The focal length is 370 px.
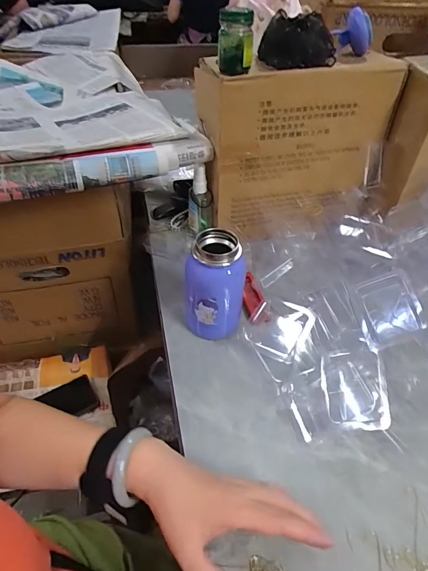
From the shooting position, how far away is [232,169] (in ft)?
1.891

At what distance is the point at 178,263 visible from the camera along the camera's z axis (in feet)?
2.101

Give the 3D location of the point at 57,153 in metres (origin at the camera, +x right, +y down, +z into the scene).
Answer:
(-0.215, -0.181, 0.513)

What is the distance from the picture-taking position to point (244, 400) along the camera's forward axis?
0.447 m

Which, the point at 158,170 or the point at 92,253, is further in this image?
the point at 92,253

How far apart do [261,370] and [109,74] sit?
0.820 metres

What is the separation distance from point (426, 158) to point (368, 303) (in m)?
0.261

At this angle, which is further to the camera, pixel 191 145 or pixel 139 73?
pixel 139 73

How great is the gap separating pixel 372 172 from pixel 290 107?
19.3 cm

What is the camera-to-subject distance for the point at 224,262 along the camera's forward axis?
424mm

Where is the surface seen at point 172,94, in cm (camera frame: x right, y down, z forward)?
(-15.5, -70.6, 138.8)

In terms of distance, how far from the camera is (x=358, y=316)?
1.660ft

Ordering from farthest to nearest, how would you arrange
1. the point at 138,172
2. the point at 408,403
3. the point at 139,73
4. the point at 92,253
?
the point at 139,73 > the point at 92,253 > the point at 138,172 > the point at 408,403

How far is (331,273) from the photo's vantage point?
563 millimetres

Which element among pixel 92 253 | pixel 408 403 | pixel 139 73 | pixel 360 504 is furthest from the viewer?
pixel 139 73

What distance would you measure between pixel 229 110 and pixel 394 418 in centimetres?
44.5

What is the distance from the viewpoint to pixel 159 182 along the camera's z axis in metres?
0.764

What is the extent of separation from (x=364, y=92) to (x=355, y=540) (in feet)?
1.846

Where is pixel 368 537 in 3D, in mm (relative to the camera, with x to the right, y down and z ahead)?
(145, 236, 351)

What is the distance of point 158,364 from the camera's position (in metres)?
0.819

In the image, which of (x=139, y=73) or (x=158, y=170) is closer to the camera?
(x=158, y=170)

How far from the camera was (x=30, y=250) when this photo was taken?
0.656 m

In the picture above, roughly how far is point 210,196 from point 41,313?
430 millimetres
